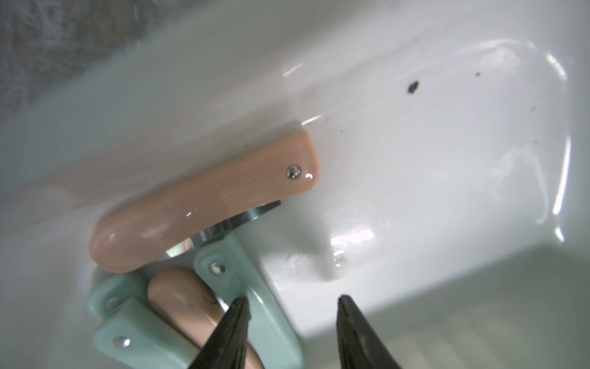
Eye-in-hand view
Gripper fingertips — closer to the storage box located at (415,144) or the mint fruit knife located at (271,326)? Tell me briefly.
Nearer: the mint fruit knife
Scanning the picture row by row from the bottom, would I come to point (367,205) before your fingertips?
No
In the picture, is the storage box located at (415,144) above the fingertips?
Yes
